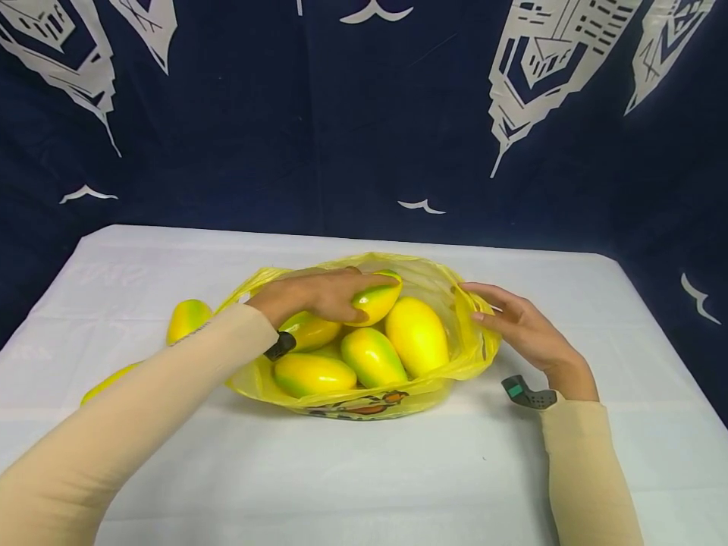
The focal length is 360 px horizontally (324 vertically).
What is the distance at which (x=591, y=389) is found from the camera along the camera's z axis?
0.408 m

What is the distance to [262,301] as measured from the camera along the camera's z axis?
344 millimetres

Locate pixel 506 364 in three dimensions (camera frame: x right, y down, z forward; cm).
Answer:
(21.5, 15.3, 54.3)

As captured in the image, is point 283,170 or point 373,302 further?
point 283,170

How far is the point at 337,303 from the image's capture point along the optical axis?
389mm

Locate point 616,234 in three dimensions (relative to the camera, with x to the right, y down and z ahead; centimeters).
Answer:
(47.2, -8.1, 67.1)

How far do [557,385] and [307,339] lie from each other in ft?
1.041

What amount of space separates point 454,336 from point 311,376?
0.212 m

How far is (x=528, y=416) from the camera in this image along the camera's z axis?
0.493m

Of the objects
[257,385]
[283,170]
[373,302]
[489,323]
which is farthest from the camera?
[283,170]

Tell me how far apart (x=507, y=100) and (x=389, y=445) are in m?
0.522

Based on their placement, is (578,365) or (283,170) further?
(283,170)

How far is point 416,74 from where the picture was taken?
0.452m

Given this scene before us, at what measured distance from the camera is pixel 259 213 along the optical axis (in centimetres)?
63.6

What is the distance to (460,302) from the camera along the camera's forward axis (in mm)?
481

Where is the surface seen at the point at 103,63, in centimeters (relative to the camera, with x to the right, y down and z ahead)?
(-30.9, -27.6, 43.2)

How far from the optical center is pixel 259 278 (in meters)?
0.422

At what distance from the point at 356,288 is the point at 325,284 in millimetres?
47

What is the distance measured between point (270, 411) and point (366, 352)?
0.146 meters

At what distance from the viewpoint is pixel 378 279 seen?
45.2 centimetres

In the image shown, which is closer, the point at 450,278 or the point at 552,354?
the point at 552,354

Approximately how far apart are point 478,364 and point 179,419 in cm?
32.6

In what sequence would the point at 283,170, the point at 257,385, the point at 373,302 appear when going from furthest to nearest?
the point at 283,170, the point at 373,302, the point at 257,385
